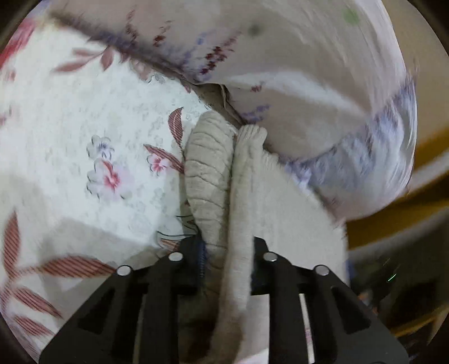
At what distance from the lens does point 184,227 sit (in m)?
0.101

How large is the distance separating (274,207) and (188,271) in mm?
131

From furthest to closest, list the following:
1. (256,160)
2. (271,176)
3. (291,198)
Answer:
(291,198) → (271,176) → (256,160)

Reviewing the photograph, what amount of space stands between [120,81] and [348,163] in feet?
1.194

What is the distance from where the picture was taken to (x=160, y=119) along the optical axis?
112mm

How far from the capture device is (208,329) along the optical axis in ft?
0.245

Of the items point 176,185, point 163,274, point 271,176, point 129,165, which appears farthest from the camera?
point 271,176

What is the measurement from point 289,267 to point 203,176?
0.246 feet

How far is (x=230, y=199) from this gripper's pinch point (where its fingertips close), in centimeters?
3.1

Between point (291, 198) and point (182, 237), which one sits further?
point (291, 198)

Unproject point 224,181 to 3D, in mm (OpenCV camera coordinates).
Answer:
(1, -2, 120)

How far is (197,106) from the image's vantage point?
0.152 metres

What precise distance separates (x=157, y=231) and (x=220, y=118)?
0.376ft

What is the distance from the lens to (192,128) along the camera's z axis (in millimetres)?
135

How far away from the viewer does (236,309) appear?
2.62 inches

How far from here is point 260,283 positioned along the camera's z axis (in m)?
0.071

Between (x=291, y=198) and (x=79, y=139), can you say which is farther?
(x=291, y=198)

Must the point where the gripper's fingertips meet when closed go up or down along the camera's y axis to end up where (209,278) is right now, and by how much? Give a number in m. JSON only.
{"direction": "down", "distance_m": 0.021}

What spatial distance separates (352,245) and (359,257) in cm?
26.3

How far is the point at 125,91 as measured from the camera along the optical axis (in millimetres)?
98

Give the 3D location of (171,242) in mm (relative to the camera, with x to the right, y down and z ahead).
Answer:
(-29, 32, 89)

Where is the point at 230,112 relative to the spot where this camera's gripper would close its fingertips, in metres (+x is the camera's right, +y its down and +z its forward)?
(0.009, -0.121, 0.061)

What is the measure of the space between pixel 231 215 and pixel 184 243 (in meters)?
0.033

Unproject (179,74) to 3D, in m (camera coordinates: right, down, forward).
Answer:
(-0.045, -0.114, 0.148)

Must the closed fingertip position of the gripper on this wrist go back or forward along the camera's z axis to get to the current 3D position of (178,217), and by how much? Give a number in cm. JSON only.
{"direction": "back", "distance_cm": 3.0}

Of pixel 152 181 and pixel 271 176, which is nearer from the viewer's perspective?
pixel 152 181

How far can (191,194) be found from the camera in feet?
0.356
